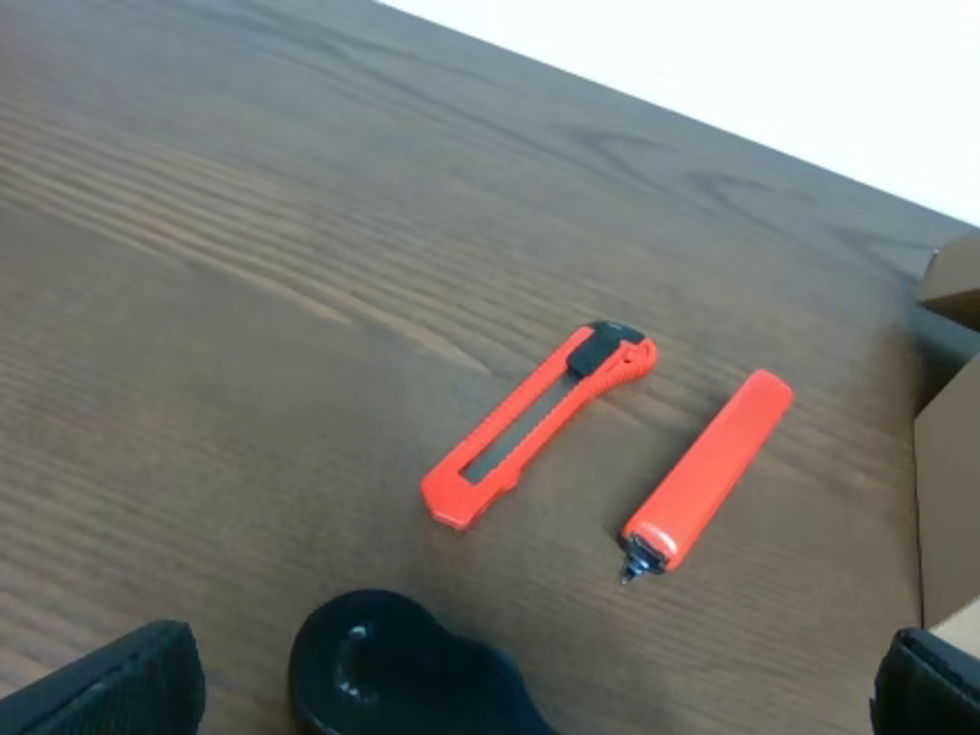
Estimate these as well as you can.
[request] The red cutter located at (607,357), left of the hand or right of it?
[reply] In the photo, the red cutter located at (607,357) is found to the right of the gripper.
[request] How deep is the red cutter located at (607,357) relative to the fingertips, in the gripper's pointing direction?
[reply] To be level with the red cutter located at (607,357), the gripper must still advance 23.1 centimetres.
[request] Teleop check — nudging the hand 8 centimetres forward, would it still be short of the red marker located at (672,517)?
[reply] yes
[request] is the gripper right of the red marker located at (672,517)
[reply] no
